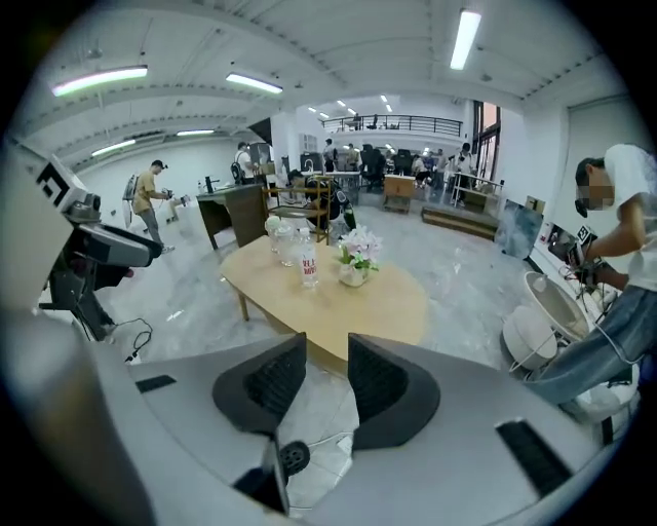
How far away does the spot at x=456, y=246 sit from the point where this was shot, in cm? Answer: approx. 182.2 cm
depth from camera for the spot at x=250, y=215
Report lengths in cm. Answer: approx. 146.7 cm
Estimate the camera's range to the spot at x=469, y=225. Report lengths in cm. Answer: approx. 224.9 cm
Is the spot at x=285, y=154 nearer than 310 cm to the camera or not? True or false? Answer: false
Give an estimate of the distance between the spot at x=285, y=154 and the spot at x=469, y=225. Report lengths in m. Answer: approx. 4.786 m
